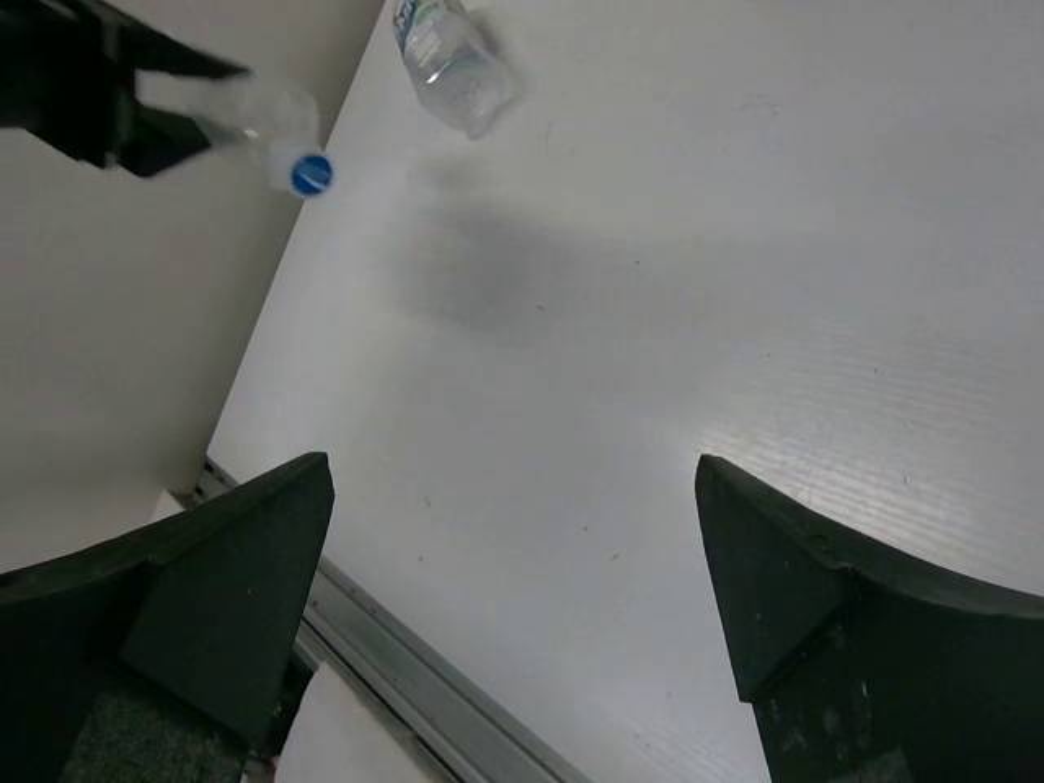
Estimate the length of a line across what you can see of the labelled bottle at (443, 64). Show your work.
Actual size: about 7.4 cm
Opposite edges: (413, 87), (482, 37)
Apparent size = sqrt((482 - 413)^2 + (87 - 37)^2) = 85 px
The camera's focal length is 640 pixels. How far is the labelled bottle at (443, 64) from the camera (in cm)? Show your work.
Depth = focal length * actual size / apparent size = 640 * 7.4 / 85 = 55.7 cm
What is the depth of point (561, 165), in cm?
47.1
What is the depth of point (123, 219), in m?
0.663
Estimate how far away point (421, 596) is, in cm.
44.1
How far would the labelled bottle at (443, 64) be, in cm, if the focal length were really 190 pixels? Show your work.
Depth = focal length * actual size / apparent size = 190 * 7.4 / 85 = 16.5 cm
